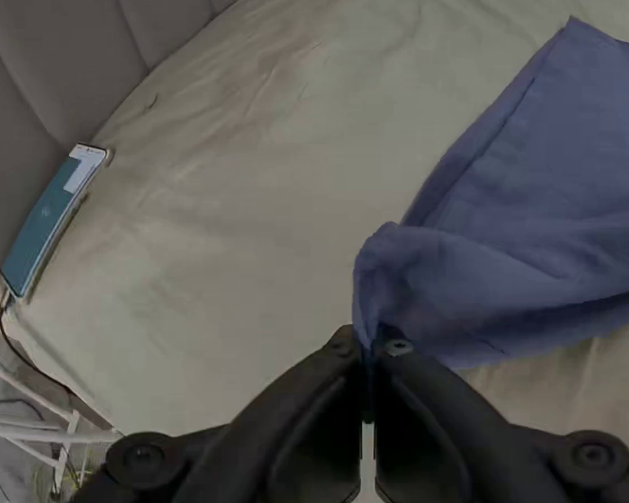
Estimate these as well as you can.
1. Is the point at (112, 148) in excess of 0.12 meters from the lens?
yes
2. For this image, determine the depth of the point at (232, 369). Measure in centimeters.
17 centimeters
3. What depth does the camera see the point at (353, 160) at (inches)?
8 inches
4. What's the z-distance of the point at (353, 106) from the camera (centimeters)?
24 centimeters
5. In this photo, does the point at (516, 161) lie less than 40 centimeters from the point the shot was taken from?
yes
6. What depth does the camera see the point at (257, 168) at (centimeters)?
23 centimeters
